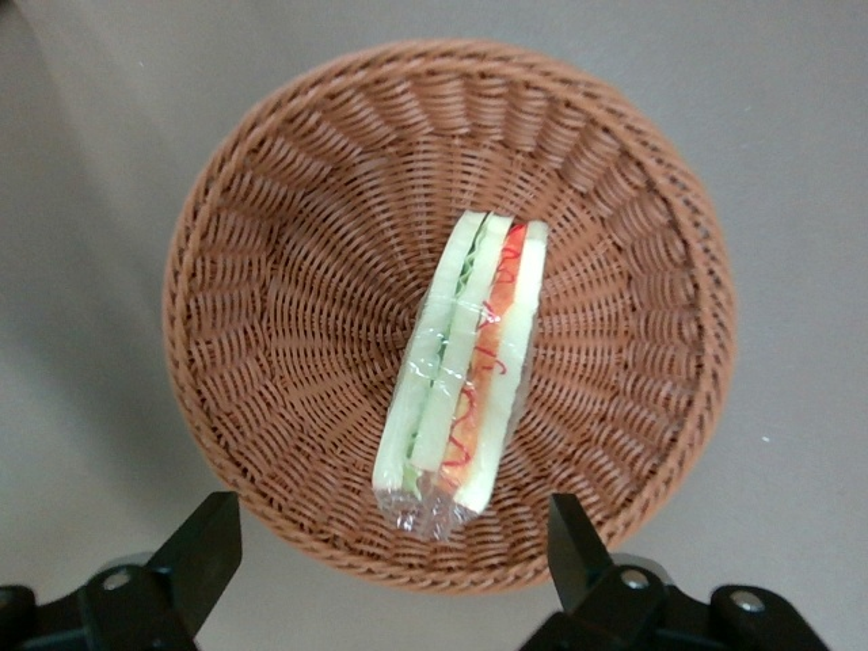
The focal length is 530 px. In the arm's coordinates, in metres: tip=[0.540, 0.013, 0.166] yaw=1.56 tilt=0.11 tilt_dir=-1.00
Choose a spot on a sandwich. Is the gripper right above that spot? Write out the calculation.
Sandwich: pixel (464, 369)
Spot straight below the gripper: (417, 436)
Error right in the picture: about 0.018 m
Error up in the picture: about 0.021 m
Picture right, in the arm's axes = (cos(yaw), sin(yaw)) = (cos(1.56), sin(1.56)) = (0.011, 1.000)
Picture up, in the arm's axes = (-sin(yaw), cos(yaw)) = (-1.000, 0.011)
Move = error right * picture right + error up * picture up = 0.018 * (0.011, 1.000) + 0.021 * (-1.000, 0.011) = (-0.021, 0.018) m
Target = tip + move = (0.540, 0.013) + (-0.021, 0.018) = (0.519, 0.031) m
Length of the move = sqrt((-0.021)^2 + 0.018^2) = 0.028 m
Lined up (within 0.02 m)? 0.028 >= 0.02, so no
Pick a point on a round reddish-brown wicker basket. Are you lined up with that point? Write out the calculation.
Round reddish-brown wicker basket: pixel (270, 284)
Spot straight below the gripper: (417, 436)
Error right in the picture: about -0.101 m
Error up in the picture: about 0.047 m
Picture right, in the arm's axes = (cos(yaw), sin(yaw)) = (cos(1.56), sin(1.56)) = (0.011, 1.000)
Picture up, in the arm's axes = (-sin(yaw), cos(yaw)) = (-1.000, 0.011)
Move = error right * picture right + error up * picture up = -0.101 * (0.011, 1.000) + 0.047 * (-1.000, 0.011) = (-0.048, -0.100) m
Target = tip + move = (0.540, 0.013) + (-0.048, -0.100) = (0.492, -0.087) m
Length of the move = sqrt((-0.048)^2 + (-0.100)^2) = 0.111 m
Lined up (within 0.02 m)? 0.111 >= 0.02, so no
